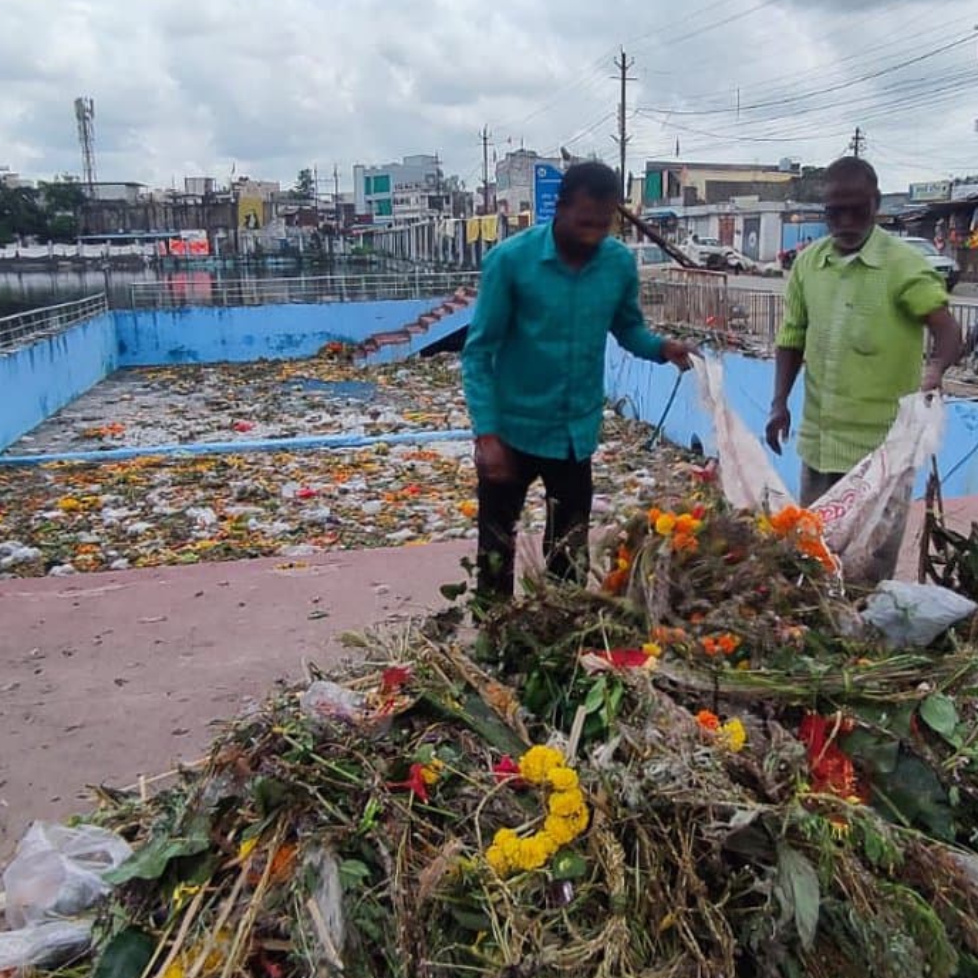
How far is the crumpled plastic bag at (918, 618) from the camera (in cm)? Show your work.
Opposite edges: (865, 601), (975, 612)
Real size ≈ 26.0 cm
Size in the image = sqrt((975 - 865)^2 + (612 - 601)^2) = 111 px
Focal length ≈ 1090 px
Distance = focal length * real size / size in the image = 1090 * 26.0 / 111 = 255.3 cm
